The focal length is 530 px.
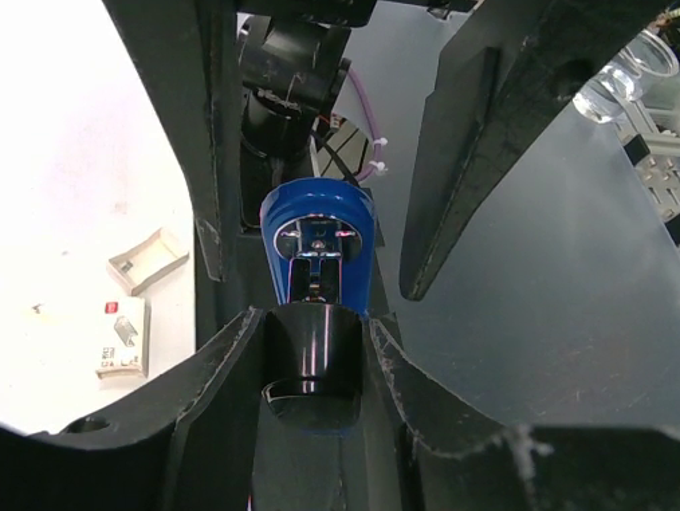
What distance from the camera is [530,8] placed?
0.100 m

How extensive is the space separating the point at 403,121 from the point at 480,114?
1.542 feet

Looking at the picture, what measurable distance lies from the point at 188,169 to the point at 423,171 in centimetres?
6.8

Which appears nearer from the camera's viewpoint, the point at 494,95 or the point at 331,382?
the point at 494,95

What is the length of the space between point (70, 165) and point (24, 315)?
0.133m

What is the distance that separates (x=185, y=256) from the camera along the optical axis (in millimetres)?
403

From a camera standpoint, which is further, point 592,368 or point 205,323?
point 592,368

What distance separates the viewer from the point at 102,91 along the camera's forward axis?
469 millimetres

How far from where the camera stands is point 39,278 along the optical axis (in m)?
0.367

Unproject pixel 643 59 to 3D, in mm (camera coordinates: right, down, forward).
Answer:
(375, -242, 659)

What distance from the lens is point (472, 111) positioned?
0.120 metres

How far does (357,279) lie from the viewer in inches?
6.99

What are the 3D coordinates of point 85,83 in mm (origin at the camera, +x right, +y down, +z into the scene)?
(-228, -154, 467)

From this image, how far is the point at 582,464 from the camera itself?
0.106 feet

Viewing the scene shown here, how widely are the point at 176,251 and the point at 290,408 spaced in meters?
0.288

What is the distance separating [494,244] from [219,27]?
17.79 inches

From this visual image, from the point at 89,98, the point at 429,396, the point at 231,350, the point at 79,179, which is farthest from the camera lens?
the point at 89,98

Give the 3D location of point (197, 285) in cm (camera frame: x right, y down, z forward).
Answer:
(-11.0, 2.3, 40.6)

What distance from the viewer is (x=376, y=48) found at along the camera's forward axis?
62.4 cm

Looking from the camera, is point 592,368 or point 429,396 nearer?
point 429,396

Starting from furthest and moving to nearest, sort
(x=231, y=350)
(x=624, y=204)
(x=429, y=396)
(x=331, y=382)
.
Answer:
(x=624, y=204), (x=331, y=382), (x=231, y=350), (x=429, y=396)

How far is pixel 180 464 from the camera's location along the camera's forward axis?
2.43 inches

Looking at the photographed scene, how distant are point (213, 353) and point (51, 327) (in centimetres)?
29.9
